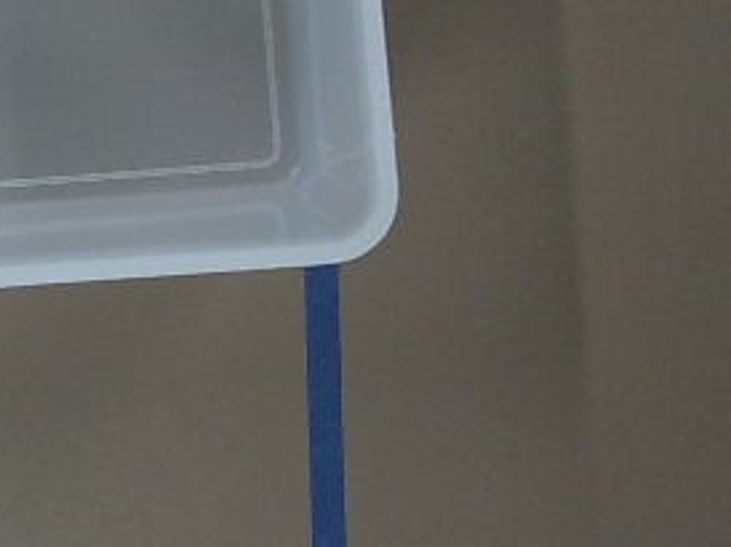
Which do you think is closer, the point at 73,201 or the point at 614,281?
the point at 73,201

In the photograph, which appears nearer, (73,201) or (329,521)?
(73,201)

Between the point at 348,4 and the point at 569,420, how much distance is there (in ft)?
0.522

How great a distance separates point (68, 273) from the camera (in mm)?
248

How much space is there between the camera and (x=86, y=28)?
0.338 metres

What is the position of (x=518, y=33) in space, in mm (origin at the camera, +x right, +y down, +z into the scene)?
(44, -68, 356)

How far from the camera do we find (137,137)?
13.53 inches

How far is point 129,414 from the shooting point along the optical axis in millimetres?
353

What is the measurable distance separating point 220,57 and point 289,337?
0.082 m

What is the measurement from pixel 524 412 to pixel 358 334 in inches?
2.08

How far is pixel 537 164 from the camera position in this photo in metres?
0.362

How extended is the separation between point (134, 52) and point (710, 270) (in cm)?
17.7

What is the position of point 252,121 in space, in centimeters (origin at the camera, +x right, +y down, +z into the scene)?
(-3.2, -4.3, 34.8)

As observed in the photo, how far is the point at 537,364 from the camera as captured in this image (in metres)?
0.369

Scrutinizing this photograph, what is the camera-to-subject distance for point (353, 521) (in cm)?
36.6

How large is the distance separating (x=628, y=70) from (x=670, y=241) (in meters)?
0.051

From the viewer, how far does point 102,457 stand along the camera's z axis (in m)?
0.353

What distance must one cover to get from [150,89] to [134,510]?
0.394 feet

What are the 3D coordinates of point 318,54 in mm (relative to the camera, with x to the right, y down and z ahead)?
(-11, -55, 308)

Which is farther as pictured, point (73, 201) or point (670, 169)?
point (670, 169)

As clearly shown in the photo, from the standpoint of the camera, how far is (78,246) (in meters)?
0.273
